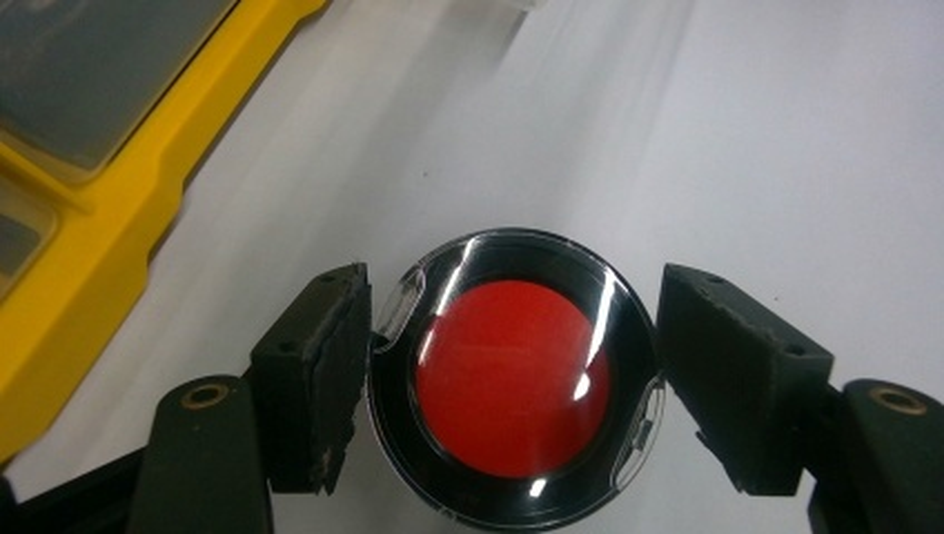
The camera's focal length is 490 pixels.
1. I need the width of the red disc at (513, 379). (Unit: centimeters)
The red disc at (513, 379): about 3.4 cm.
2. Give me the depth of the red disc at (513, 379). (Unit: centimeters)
Approximately 8.7 cm.
